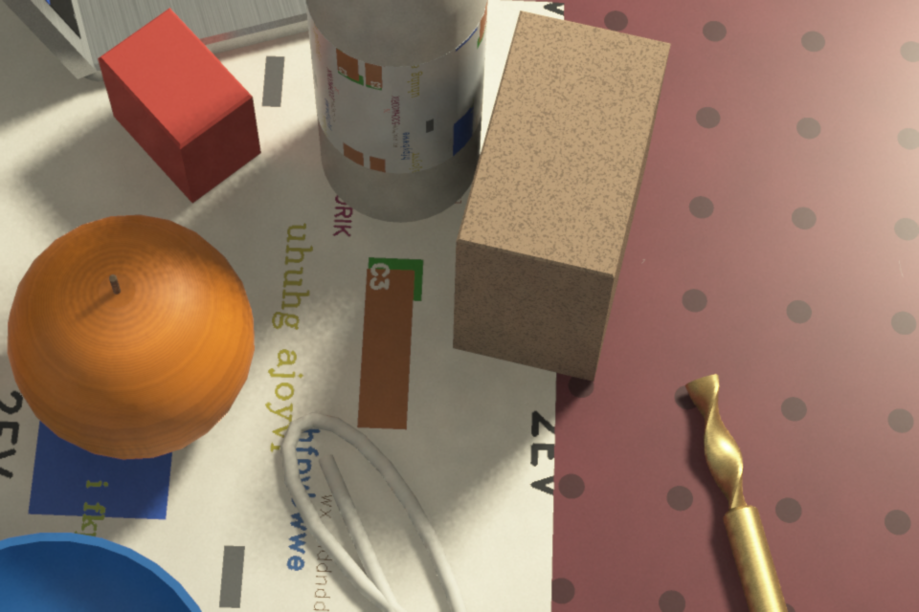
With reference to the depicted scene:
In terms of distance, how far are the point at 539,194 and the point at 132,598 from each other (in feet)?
0.633

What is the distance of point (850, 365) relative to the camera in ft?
2.542

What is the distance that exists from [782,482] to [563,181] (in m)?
0.142

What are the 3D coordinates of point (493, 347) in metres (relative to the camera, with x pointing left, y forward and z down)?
(-0.012, 0.764, 0.015)

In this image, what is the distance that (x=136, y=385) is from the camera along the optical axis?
2.283 ft

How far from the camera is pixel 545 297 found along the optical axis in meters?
0.714

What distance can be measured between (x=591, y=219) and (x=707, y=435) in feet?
0.339

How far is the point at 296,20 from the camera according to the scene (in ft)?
2.679

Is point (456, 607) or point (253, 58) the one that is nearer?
point (456, 607)

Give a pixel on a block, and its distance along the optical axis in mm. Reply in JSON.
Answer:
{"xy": [181, 104], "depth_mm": 762}

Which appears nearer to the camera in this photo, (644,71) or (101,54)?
(644,71)

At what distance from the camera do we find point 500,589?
73.9cm

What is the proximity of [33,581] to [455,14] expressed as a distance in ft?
0.784

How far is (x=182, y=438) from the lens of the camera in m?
0.719

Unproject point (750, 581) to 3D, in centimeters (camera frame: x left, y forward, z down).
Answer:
(-9.9, 73.1, 9.4)

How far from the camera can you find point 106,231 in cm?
71.4

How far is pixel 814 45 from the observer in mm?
828

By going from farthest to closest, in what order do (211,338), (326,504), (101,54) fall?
(101,54) > (326,504) > (211,338)
